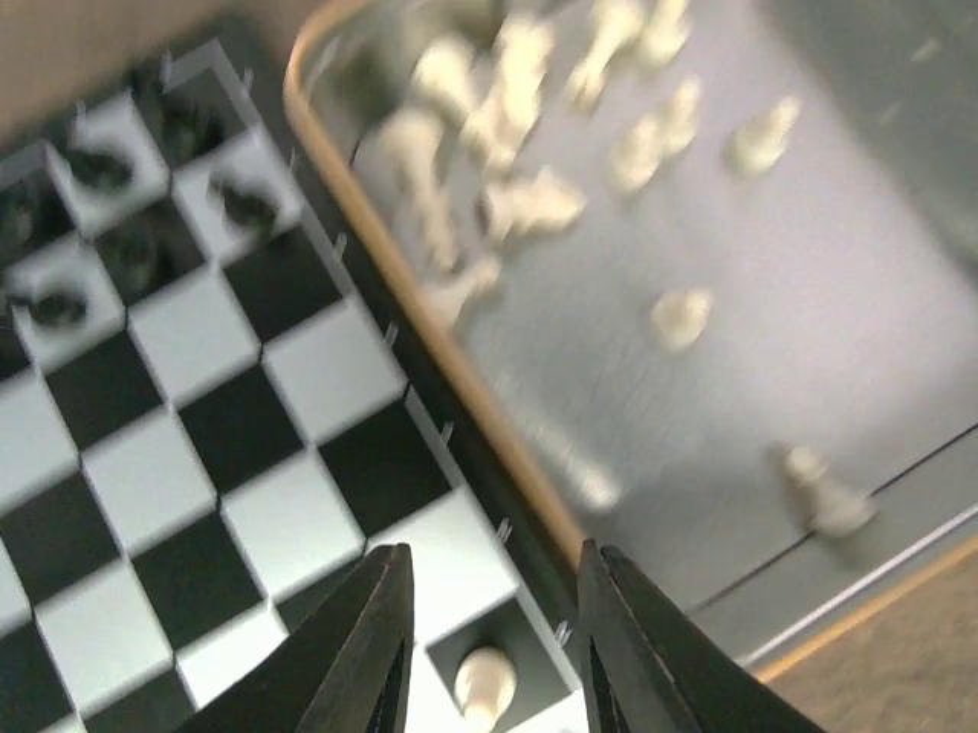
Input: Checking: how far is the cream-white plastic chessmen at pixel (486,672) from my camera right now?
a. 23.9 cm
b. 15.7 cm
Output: b.
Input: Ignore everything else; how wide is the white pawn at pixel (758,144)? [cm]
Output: 1.3 cm
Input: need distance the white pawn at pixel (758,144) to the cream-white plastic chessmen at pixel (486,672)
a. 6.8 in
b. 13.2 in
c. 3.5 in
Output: a.
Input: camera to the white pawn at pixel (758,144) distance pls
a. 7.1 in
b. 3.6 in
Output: a.
